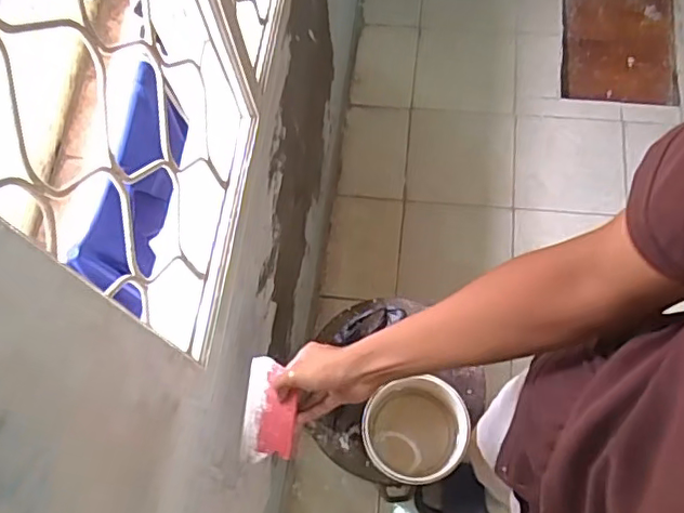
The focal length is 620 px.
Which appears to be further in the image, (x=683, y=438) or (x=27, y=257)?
(x=27, y=257)

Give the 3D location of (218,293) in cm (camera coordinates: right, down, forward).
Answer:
(-17.2, 5.2, 85.5)

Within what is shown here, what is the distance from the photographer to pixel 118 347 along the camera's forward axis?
555 mm

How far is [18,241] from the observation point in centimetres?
40.4

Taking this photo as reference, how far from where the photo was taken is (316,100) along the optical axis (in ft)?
4.582

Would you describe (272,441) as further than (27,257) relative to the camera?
Yes

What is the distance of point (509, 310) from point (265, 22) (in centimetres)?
71.1

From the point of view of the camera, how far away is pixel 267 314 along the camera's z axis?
3.663 feet

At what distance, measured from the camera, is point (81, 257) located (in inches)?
39.94

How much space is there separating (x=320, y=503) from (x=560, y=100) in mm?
1317

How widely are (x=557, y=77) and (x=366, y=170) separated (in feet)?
2.203

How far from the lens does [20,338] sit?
40.6 cm

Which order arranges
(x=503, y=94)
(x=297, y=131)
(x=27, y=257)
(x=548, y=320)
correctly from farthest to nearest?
1. (x=503, y=94)
2. (x=297, y=131)
3. (x=548, y=320)
4. (x=27, y=257)

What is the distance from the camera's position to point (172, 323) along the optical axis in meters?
0.782

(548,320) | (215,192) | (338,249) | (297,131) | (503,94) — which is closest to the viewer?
(548,320)

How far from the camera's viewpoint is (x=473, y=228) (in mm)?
1720

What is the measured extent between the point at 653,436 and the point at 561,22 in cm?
182.3

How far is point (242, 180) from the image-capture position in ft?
3.096

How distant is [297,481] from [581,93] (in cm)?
137.8

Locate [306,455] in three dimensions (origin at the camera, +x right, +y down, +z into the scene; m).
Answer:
(-0.083, 0.471, 1.462)

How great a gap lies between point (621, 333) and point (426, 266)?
122.4 centimetres

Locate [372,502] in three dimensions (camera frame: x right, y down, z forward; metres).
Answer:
(0.072, 0.576, 1.443)

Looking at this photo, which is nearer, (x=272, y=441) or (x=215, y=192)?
(x=272, y=441)
